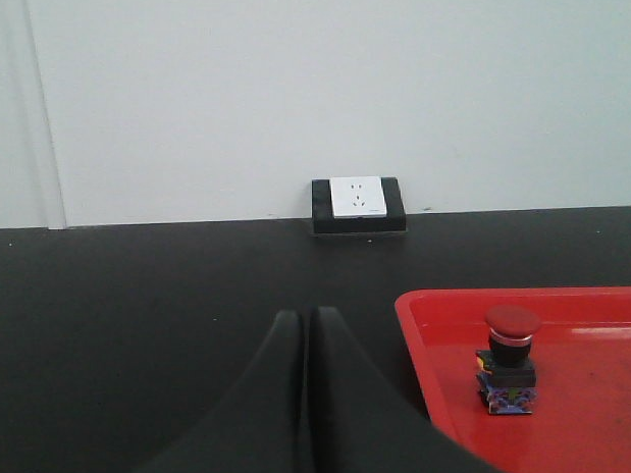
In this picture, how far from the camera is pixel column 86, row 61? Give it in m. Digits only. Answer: 0.772
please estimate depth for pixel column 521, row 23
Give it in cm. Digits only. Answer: 78.1
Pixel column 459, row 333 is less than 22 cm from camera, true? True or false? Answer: False.
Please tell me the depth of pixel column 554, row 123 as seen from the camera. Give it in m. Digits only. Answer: 0.839
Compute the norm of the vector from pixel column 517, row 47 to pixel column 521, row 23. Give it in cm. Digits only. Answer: 3.4
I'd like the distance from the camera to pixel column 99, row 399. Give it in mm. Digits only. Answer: 425
